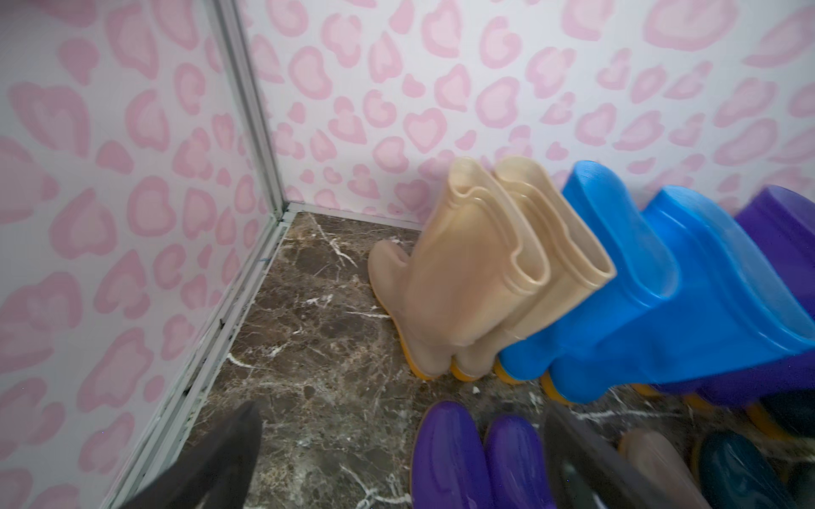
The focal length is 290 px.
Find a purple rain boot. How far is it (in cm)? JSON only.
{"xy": [448, 465], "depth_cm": 32.1}
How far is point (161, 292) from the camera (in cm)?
38.7
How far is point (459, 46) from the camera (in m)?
0.40
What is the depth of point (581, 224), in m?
0.24
